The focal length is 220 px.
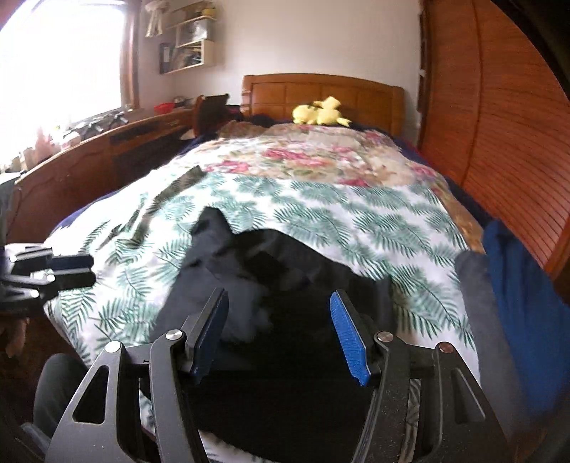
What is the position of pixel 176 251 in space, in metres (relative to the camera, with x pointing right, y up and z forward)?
(-0.216, -0.033, 0.429)

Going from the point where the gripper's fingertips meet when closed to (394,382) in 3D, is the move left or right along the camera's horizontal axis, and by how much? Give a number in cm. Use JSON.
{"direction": "right", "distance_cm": 3.4}

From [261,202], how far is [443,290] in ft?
1.68

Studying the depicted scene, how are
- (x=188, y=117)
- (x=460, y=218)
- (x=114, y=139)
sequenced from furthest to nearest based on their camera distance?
1. (x=188, y=117)
2. (x=114, y=139)
3. (x=460, y=218)

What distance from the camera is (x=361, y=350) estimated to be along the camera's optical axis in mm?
68

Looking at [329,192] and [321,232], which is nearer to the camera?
[321,232]

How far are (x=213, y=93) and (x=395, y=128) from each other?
1.79 metres

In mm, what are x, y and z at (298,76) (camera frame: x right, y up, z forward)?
(175, 1402, 1552)

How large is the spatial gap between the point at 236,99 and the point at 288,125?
76.1 cm

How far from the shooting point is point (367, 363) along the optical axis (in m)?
0.06

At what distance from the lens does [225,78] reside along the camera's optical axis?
5.648 feet

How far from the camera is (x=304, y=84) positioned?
157.3 cm

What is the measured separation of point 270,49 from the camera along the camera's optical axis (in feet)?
4.85

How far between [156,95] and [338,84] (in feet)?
5.75

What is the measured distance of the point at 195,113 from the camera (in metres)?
1.22

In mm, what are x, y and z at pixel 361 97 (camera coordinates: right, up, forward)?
(712, 1180, 1505)

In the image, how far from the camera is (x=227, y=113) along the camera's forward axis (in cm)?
159.3

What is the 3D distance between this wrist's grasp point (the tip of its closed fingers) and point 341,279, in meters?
0.23

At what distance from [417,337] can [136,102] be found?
2362 millimetres

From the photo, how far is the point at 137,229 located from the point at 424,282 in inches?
25.87

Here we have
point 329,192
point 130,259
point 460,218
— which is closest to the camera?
point 130,259

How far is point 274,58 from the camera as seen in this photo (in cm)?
153.1

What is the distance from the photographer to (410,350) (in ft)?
0.21

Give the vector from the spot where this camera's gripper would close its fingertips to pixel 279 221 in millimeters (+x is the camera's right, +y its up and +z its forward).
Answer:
(1, 72, 405)

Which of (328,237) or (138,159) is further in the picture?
(138,159)

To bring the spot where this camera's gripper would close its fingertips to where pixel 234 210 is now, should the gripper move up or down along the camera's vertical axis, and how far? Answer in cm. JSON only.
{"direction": "up", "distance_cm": 10.4}

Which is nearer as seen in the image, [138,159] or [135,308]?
[135,308]
